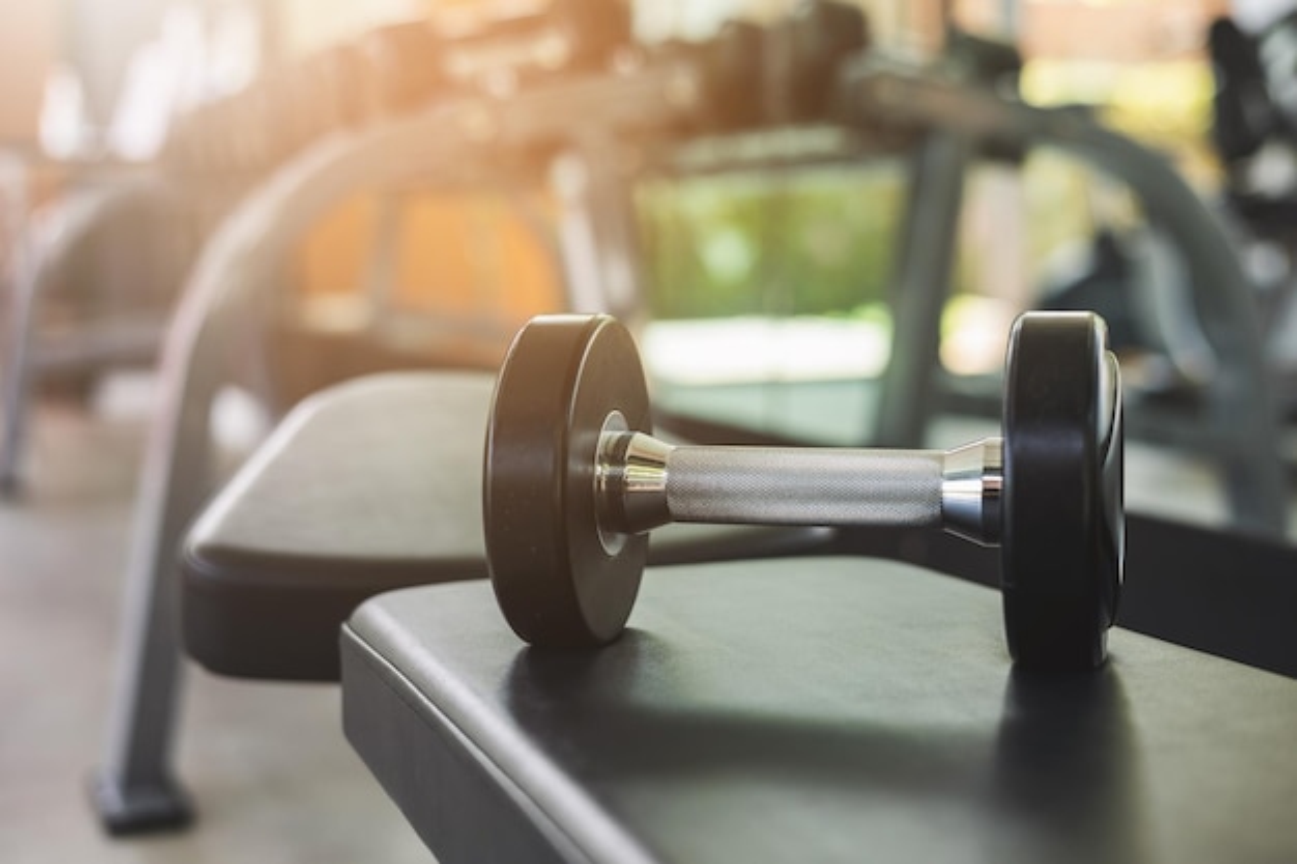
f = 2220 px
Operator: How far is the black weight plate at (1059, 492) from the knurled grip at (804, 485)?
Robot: about 10.4 cm
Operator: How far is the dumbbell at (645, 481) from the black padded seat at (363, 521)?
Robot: about 37.8 cm
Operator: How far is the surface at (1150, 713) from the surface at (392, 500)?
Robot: about 55.0 cm
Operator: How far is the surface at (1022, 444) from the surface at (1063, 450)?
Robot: about 1.4 cm
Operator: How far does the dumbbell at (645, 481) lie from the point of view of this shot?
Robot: about 83.1 cm
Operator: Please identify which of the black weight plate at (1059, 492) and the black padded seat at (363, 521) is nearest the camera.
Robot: the black weight plate
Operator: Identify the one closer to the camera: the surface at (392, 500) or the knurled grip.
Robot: the knurled grip
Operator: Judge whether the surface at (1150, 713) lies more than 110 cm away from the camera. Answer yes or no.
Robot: no
